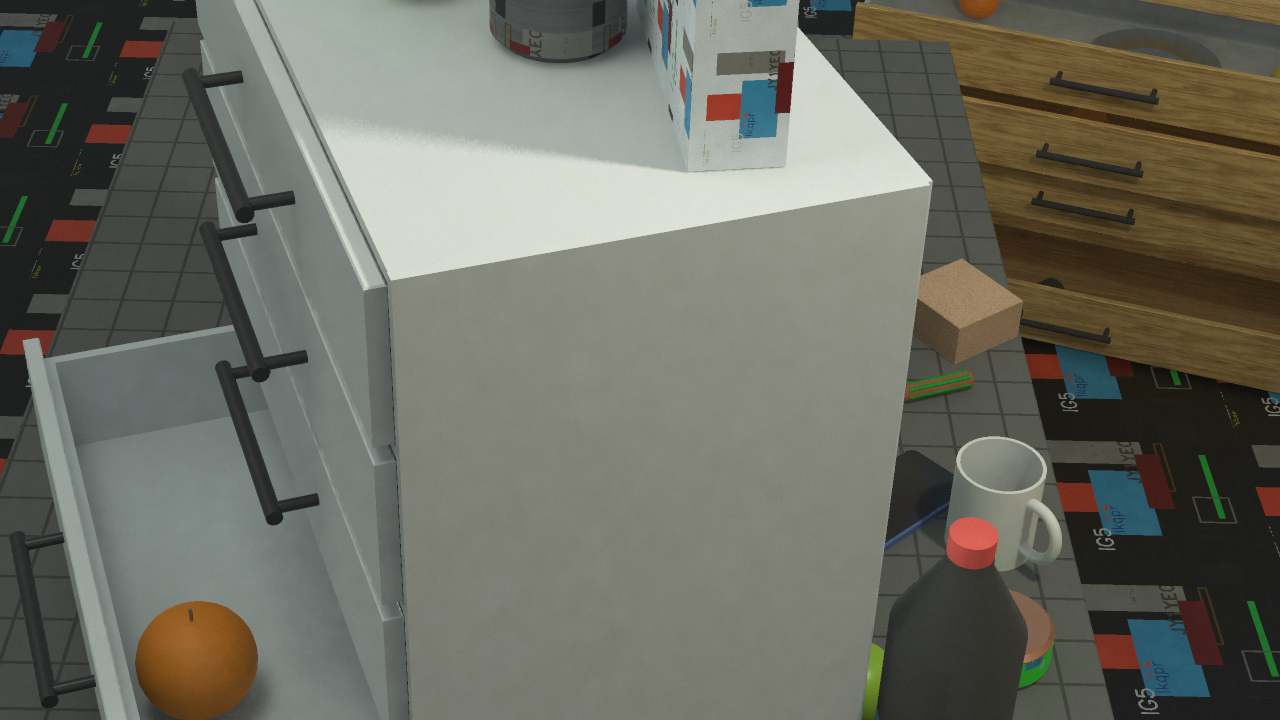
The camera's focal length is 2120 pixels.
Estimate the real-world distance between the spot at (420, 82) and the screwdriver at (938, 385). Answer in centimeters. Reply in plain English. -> Straight line: 83 cm.
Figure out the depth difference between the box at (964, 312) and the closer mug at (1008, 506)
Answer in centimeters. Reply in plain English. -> My estimate is 26 cm.
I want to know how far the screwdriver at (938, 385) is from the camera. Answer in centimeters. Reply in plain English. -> About 190 cm.
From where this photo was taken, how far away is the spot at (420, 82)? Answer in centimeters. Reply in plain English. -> It's roughly 119 cm from the lens.
